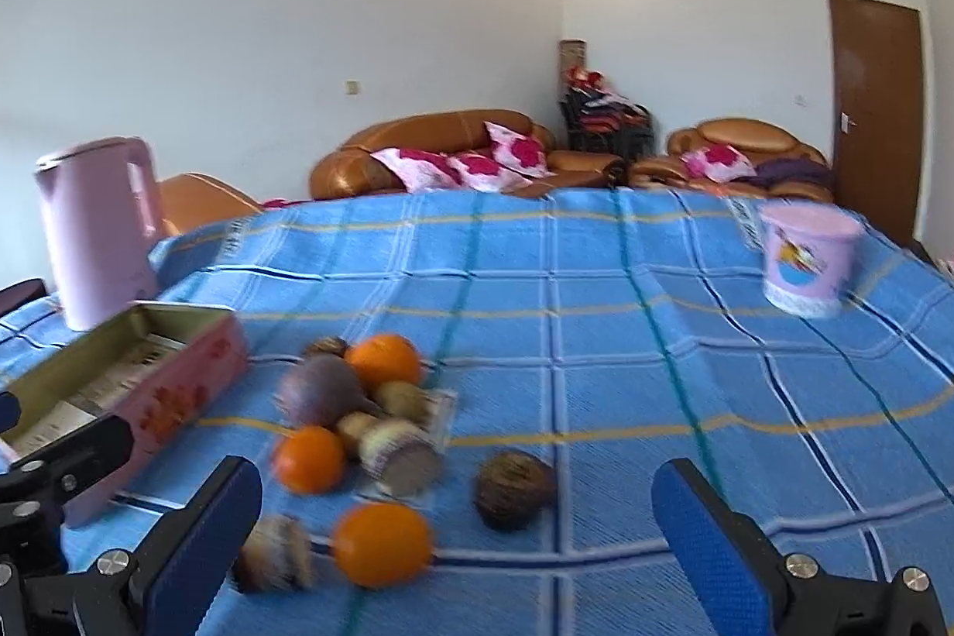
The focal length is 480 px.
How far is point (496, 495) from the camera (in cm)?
19.3
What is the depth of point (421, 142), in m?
2.752
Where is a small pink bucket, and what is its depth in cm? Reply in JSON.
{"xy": [808, 246], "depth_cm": 31.2}
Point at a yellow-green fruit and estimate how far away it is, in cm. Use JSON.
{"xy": [403, 400], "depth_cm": 26.0}
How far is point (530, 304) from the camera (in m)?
0.398
